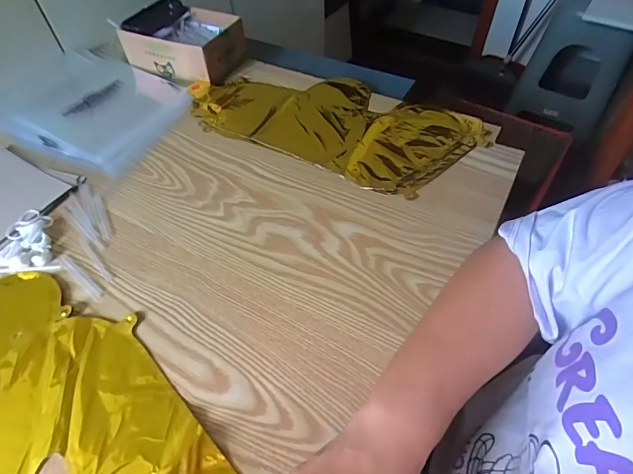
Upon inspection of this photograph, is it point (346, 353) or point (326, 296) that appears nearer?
point (346, 353)

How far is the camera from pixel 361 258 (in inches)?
17.63

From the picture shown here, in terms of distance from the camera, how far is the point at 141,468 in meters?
0.319

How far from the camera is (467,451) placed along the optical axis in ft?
1.207

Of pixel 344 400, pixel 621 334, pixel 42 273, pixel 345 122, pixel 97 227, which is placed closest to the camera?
pixel 621 334

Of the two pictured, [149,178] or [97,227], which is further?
[149,178]

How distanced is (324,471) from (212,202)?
351 millimetres

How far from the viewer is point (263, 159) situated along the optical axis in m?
0.564

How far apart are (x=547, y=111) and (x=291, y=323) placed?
2.239 metres

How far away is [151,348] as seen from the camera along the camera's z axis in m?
0.387

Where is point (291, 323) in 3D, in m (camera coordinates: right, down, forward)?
(-0.026, 0.088, 0.400)

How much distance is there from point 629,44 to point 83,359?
2.534 m

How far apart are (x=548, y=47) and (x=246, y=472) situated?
2546 mm

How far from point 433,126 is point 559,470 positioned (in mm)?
478

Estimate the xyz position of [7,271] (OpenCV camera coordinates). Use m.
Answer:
(-0.352, 0.039, 0.447)

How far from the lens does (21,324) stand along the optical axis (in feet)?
1.322

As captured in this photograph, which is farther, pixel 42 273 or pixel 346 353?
pixel 42 273

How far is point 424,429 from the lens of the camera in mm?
281

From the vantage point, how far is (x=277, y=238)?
469 mm

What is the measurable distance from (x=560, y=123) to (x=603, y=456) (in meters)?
2.219

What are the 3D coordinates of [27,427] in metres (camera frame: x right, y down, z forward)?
(-0.254, 0.168, 0.344)

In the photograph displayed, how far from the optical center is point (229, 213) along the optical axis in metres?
0.501

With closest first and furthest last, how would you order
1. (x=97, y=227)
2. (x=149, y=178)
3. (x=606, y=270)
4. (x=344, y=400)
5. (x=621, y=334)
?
1. (x=621, y=334)
2. (x=606, y=270)
3. (x=344, y=400)
4. (x=97, y=227)
5. (x=149, y=178)
